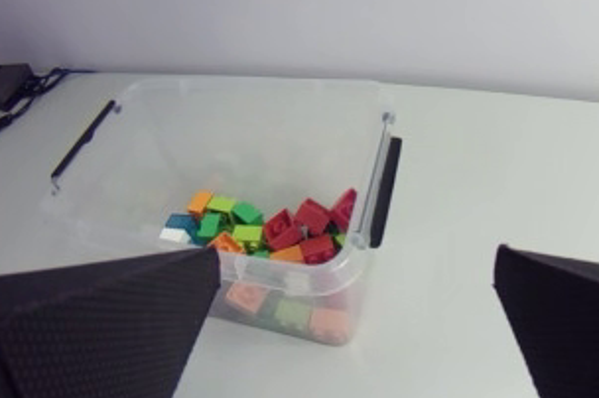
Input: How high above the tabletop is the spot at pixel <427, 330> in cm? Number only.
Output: 0.0
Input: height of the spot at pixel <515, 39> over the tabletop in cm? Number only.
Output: 8.1
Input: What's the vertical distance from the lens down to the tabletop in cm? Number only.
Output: 39.2
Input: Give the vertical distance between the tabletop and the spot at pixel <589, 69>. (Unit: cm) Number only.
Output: 4.4
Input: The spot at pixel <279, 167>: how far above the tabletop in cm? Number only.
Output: 8.2
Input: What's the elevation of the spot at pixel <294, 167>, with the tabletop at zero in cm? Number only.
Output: 8.4
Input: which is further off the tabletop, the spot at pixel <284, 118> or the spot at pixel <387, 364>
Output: spot at pixel <284, 118>
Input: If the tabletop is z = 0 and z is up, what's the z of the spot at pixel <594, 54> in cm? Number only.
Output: 7.0
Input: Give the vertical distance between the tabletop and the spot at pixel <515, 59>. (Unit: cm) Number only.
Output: 4.8
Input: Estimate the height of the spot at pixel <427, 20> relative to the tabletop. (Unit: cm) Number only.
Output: 10.3
